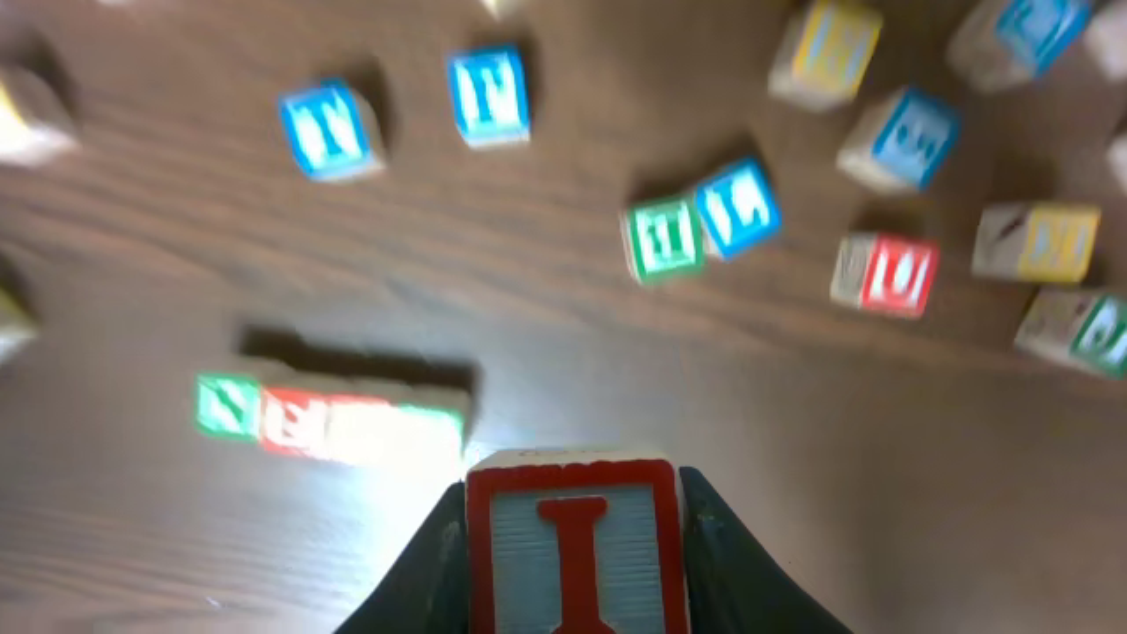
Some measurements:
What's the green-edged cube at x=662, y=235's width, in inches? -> Around 1.3 in across.
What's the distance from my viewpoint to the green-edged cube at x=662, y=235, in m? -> 0.249 m, roughly.
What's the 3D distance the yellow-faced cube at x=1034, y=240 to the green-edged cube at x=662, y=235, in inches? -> I get 6.6 in.
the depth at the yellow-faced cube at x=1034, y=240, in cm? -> Estimated at 25.2 cm.
